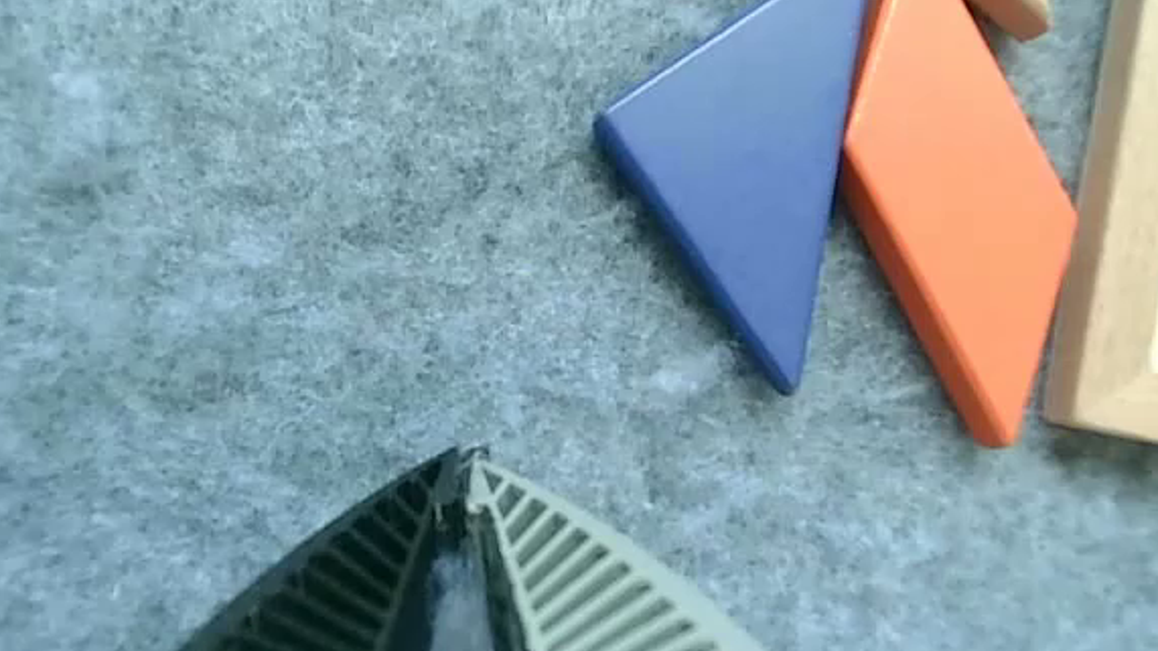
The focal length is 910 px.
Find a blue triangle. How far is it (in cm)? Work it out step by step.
Position in the image: (743, 189)
Endpoints: (594, 121), (838, 162)
Size in the image = sqrt((838 - 594)^2 + (162 - 121)^2) = 247 px
True size ≈ 3.4 cm
Distance = focal length * true size / size in the image = 910 * 3.4 / 247 = 12.5 cm
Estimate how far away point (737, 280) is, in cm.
12.4
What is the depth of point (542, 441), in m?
0.131
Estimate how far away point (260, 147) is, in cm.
13.1
